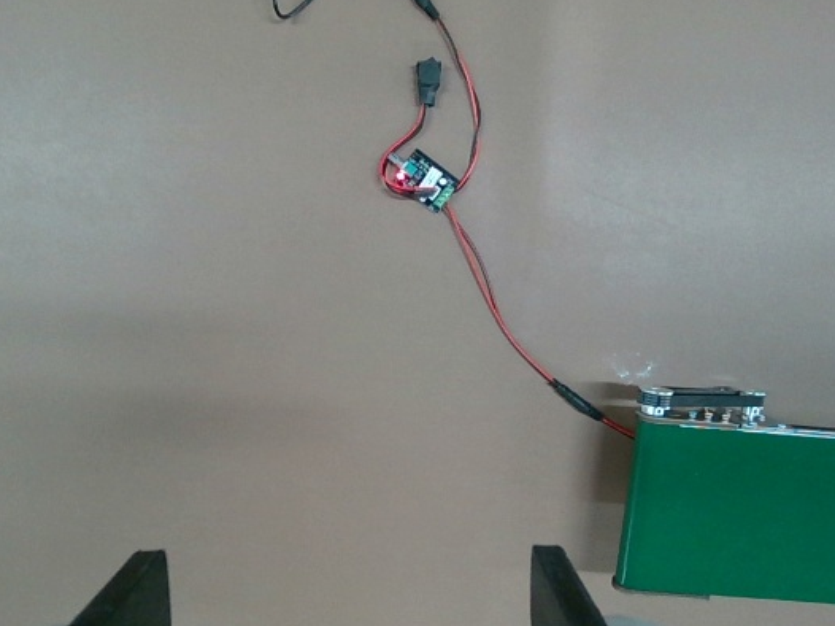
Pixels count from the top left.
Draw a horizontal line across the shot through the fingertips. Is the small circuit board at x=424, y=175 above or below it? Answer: above
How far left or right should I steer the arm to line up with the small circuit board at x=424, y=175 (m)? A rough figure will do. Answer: right: 0.04 m
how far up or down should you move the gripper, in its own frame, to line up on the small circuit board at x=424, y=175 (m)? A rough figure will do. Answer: up: 0.16 m
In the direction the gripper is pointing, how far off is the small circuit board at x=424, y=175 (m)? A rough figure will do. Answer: 0.39 m
